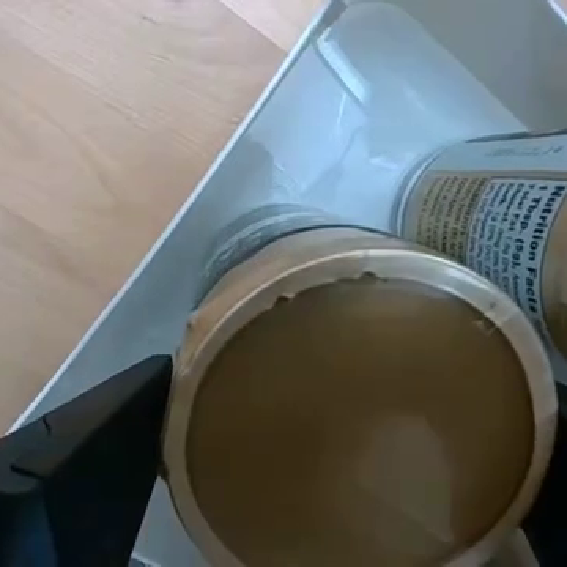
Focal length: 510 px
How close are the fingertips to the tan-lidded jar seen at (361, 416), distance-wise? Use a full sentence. The distance separating the tan-lidded jar seen at (361, 416) from the fingertips is 3.2 cm.
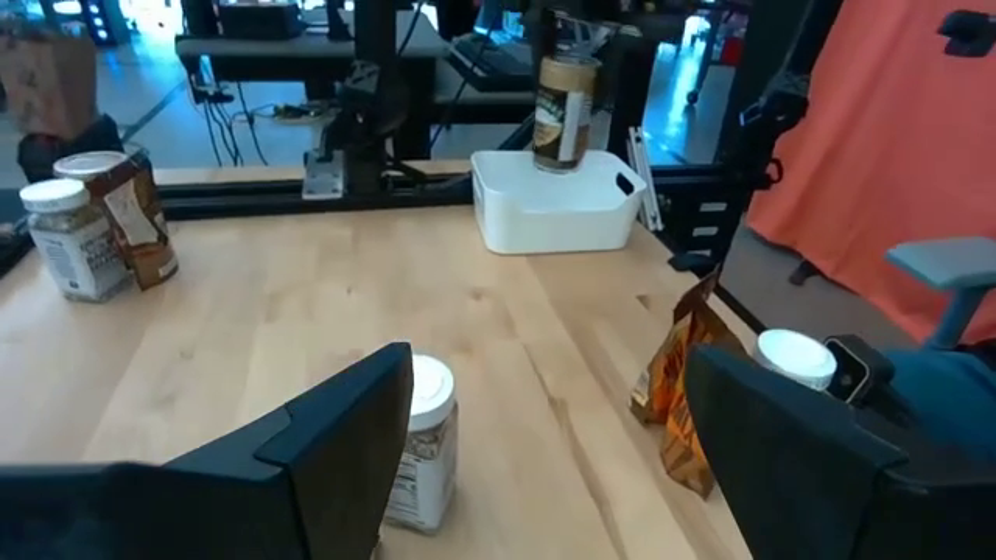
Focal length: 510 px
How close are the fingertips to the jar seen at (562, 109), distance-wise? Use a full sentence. The distance separating the jar seen at (562, 109) from the fingertips is 43.7 cm.
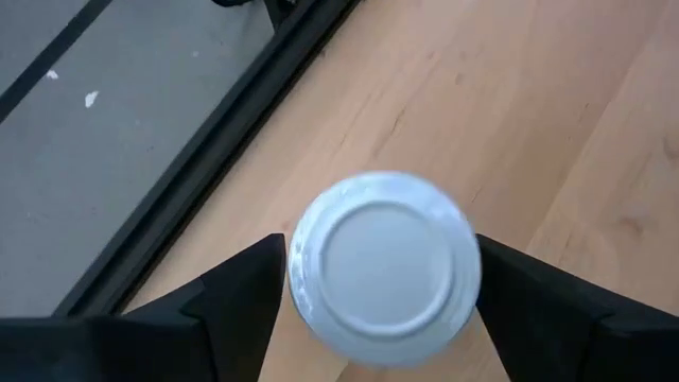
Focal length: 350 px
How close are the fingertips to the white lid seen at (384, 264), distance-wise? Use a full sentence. The distance separating the white lid seen at (384, 264) from the fingertips is 3.4 cm.
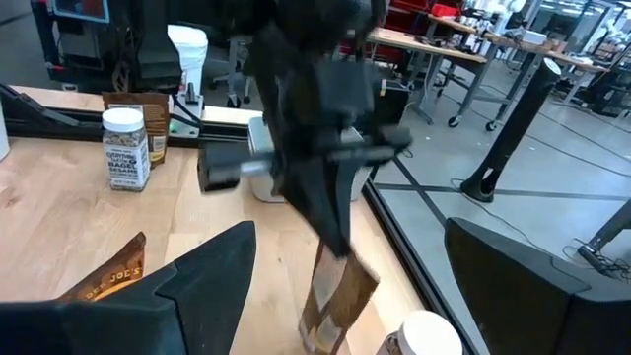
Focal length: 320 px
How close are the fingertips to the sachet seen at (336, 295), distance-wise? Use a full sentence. The distance separating the sachet seen at (336, 295) from the fingertips is 14.9 cm.
